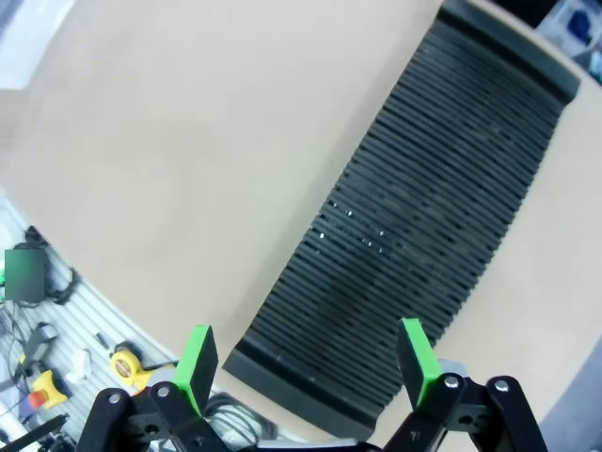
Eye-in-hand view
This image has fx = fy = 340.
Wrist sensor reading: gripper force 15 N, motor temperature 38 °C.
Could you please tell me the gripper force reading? 15 N
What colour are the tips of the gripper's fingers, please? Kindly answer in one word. Green
Say the depth of the rack at (423, 207). Reply in plain English. It's 31.9 cm away.
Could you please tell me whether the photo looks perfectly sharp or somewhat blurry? Somewhat blurry
What's the camera's distance to the spot at (109, 215)? Reply in plain English. That's 40.4 cm.
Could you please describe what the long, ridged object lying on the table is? It is a dark, rectangular slatted rack or tray with many parallel ridges.
